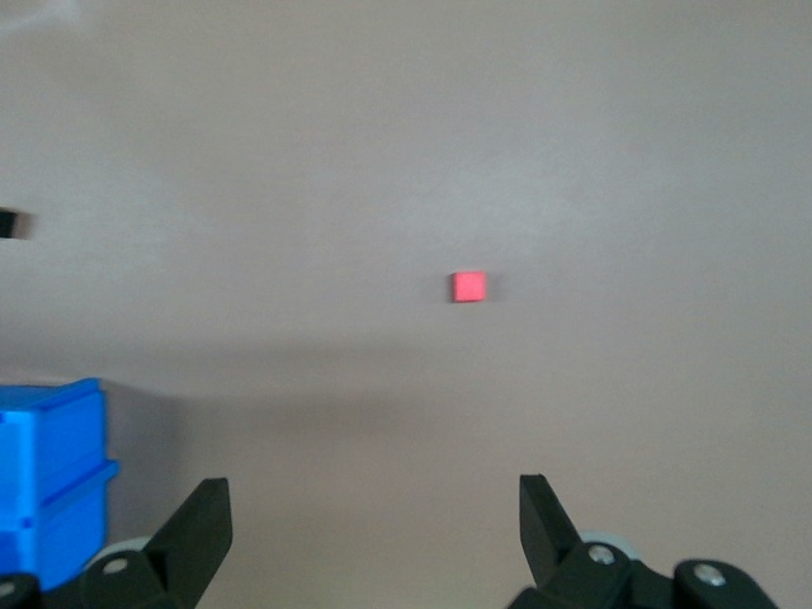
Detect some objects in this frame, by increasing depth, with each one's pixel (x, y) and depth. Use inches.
1. blue plastic bin: [55, 470]; 22.5 in
2. red cube: [467, 286]; 24.1 in

